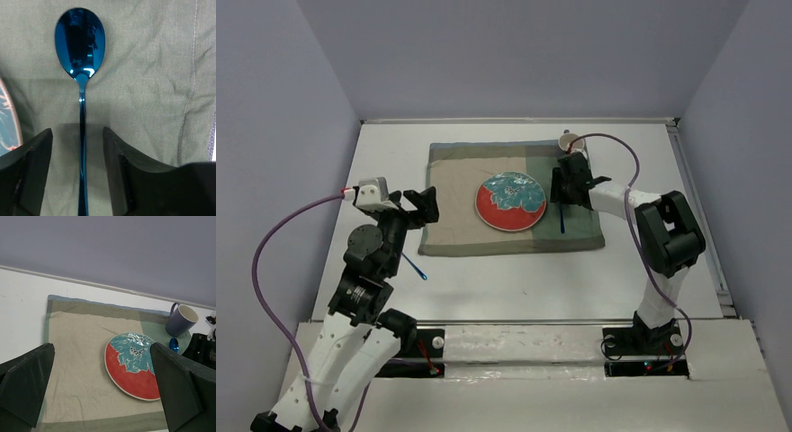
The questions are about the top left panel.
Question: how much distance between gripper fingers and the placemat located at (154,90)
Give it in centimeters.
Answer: Roughly 7.2 centimetres

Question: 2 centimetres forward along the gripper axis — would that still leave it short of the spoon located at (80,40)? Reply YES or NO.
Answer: YES

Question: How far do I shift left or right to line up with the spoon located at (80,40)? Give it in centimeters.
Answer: Right: 0.3 centimetres

